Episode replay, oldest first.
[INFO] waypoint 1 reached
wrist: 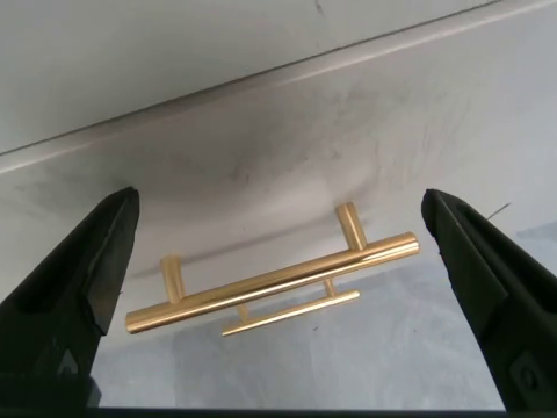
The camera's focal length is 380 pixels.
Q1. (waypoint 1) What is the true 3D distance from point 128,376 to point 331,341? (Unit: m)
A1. 0.354

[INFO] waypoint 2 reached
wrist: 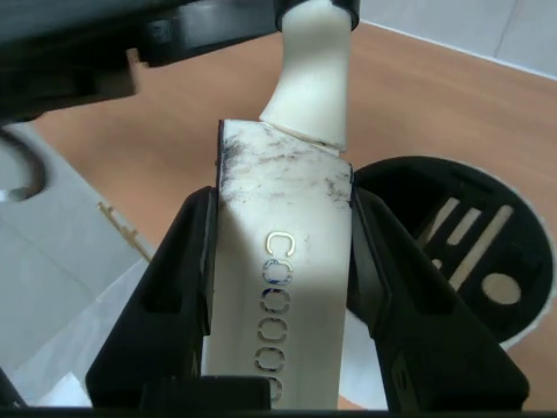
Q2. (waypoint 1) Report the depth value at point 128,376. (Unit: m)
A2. 0.640

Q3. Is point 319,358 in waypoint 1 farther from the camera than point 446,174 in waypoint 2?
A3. yes

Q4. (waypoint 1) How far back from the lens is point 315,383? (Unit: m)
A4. 0.601

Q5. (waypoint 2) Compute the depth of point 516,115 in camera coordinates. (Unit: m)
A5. 0.597

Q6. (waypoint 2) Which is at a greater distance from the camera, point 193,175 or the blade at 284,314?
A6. point 193,175

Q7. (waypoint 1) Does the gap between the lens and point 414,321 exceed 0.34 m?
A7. yes

